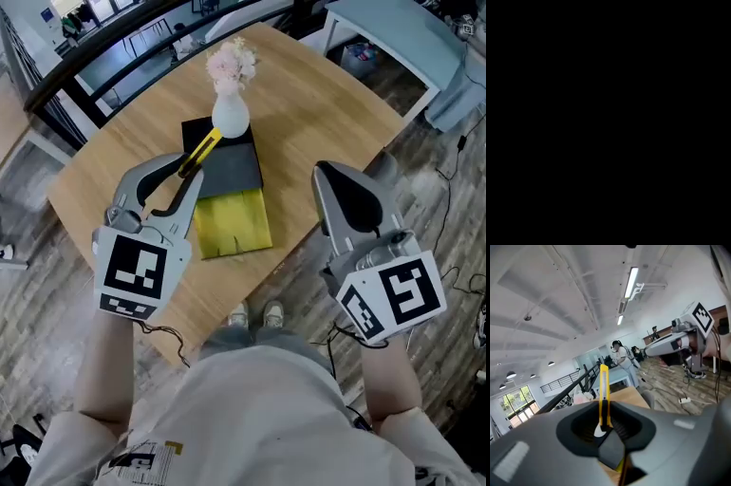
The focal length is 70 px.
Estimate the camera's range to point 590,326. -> 4.73 m
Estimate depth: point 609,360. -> 3.50 m
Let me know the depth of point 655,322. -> 3.29 m
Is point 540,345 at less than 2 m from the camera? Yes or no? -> no
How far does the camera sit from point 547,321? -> 2.43 m
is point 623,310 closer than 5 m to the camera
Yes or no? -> yes
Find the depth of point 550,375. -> 5.62 m
